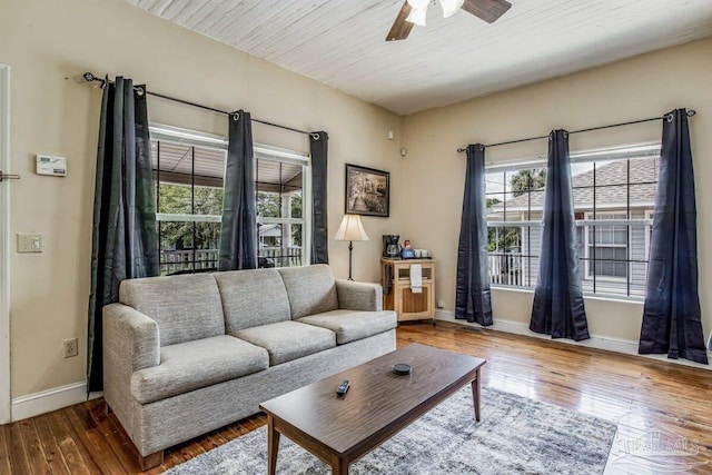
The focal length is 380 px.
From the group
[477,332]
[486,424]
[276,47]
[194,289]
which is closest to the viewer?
[486,424]

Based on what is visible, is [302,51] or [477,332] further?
[477,332]

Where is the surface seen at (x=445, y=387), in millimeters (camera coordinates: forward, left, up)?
(1889, -451, -756)

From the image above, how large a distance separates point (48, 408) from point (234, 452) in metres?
1.43

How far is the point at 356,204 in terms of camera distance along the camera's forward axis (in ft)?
15.5

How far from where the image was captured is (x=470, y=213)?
14.9 feet

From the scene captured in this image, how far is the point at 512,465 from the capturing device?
187 centimetres

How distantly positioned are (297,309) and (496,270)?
2.68 meters

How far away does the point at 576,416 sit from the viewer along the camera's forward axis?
7.75 feet

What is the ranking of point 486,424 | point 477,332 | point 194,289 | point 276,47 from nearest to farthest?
point 486,424 → point 194,289 → point 276,47 → point 477,332

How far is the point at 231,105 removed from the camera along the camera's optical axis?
11.3 feet

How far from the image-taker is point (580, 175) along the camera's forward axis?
4.05 metres

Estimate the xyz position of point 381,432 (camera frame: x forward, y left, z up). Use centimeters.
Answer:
(148, -10, -77)

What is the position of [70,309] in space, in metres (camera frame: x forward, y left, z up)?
(2.56, 1.95, -0.49)

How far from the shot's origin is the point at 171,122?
9.98ft

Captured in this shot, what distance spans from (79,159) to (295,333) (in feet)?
6.28

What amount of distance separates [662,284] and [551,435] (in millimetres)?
2141

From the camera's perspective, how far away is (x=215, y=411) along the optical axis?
213 cm

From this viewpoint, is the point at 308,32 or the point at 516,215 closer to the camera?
the point at 308,32

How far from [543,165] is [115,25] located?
422cm

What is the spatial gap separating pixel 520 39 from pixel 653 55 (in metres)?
1.37

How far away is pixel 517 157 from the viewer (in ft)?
14.3

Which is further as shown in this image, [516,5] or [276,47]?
[276,47]
